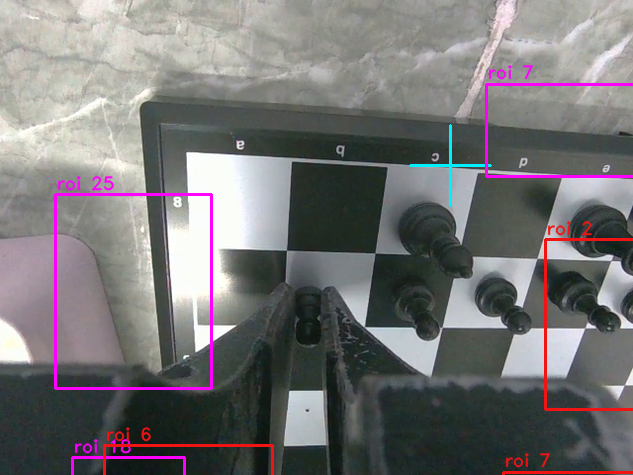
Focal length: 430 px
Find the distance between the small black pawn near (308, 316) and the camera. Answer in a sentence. It's 14.7 cm away.
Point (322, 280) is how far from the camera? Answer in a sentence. Its depth is about 15.6 cm.
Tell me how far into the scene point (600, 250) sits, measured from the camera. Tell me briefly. About 14.8 cm from the camera.
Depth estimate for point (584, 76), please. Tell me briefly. 15.1 cm from the camera.
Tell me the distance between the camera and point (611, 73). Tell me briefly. Roughly 15.2 cm from the viewpoint.
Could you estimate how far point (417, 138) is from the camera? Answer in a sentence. It's 13.7 cm away.
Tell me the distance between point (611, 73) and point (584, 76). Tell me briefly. 1.1 cm or so.
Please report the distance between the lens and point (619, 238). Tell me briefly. Looks like 14.0 cm.
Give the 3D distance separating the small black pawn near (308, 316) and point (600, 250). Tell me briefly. Straight line: 10.6 cm.
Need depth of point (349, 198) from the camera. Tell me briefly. 14.5 cm.
